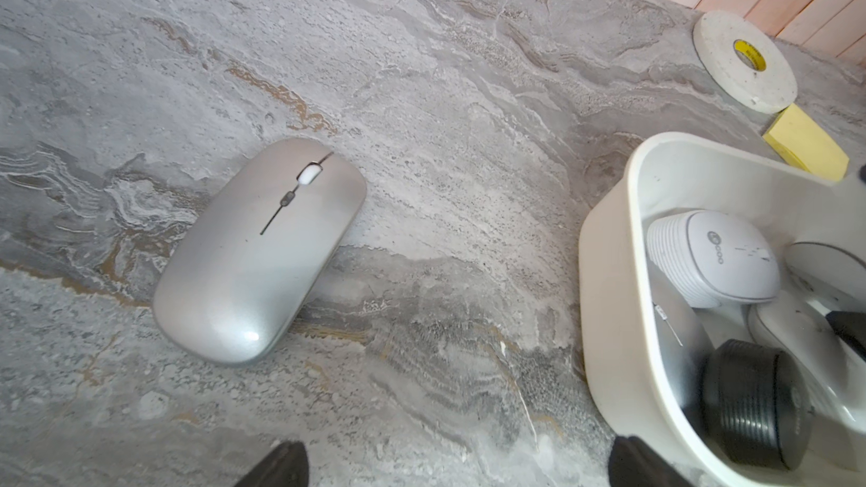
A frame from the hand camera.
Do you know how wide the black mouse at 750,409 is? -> Approx. 54 mm
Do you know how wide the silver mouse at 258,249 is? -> Approx. 55 mm
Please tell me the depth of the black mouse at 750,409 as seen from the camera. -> Approx. 166 mm
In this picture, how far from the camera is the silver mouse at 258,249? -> Approx. 152 mm
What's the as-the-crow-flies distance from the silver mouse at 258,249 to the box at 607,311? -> Approx. 162 mm
